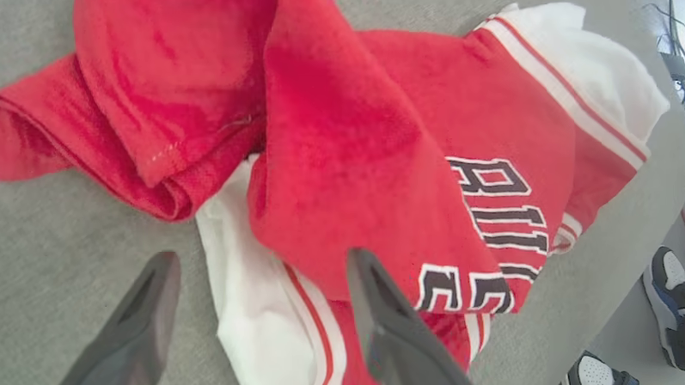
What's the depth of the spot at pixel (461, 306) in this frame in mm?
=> about 183 millimetres
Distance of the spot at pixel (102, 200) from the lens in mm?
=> about 165 millimetres
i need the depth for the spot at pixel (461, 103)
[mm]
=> about 267 millimetres
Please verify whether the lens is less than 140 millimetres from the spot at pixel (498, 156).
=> nope
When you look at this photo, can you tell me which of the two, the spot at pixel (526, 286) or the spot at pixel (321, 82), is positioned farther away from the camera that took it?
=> the spot at pixel (526, 286)
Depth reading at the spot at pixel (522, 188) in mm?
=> about 260 millimetres
